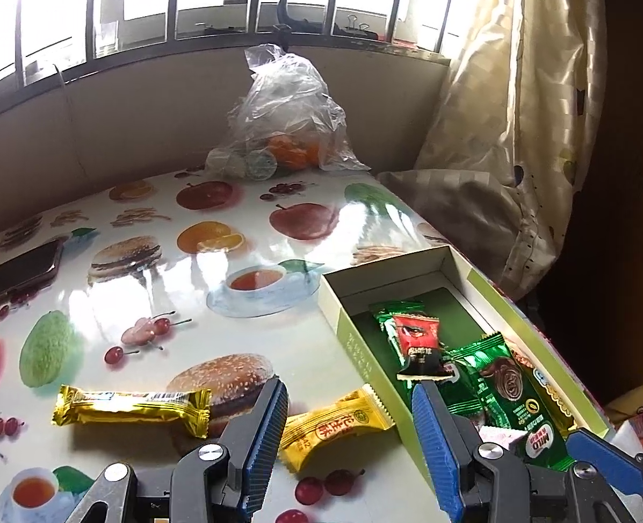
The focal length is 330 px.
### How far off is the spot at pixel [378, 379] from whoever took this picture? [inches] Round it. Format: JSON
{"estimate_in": 8}

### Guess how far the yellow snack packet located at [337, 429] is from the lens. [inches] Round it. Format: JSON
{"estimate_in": 7}

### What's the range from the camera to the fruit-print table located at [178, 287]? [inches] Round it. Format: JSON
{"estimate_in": 12}

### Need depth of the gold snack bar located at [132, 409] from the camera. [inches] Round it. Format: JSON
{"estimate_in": 7}

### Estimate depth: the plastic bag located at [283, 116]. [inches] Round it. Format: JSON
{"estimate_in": 17}

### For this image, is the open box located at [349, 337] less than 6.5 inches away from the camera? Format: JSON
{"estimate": false}

